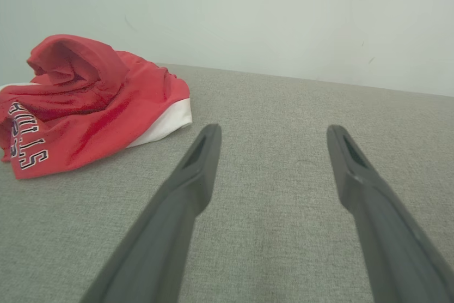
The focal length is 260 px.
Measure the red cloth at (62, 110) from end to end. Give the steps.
Physical size ~ 18.1 cm
Edge pixels: (1, 159), (133, 55)
Size in the image = sqrt((133 - 1)**2 + (159 - 55)**2) = 168 px
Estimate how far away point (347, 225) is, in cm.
21.6
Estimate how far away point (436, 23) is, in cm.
59.2
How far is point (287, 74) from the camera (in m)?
0.662
